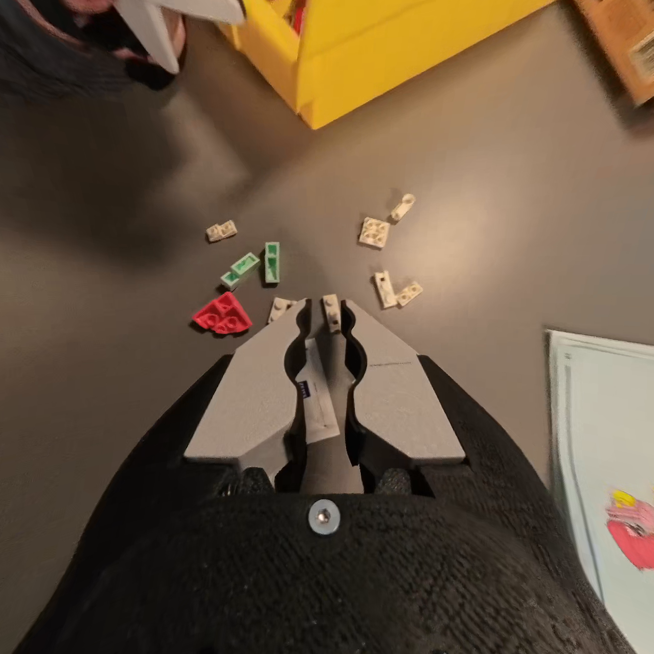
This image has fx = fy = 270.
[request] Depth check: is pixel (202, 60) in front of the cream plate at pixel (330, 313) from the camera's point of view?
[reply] No
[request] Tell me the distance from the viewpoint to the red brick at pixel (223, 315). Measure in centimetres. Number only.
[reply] 15.4
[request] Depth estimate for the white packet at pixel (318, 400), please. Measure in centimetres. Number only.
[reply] 15.3
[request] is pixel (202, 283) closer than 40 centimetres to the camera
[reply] Yes
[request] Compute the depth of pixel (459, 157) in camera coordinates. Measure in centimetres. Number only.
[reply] 19.6
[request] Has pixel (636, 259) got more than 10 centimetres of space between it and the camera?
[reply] Yes
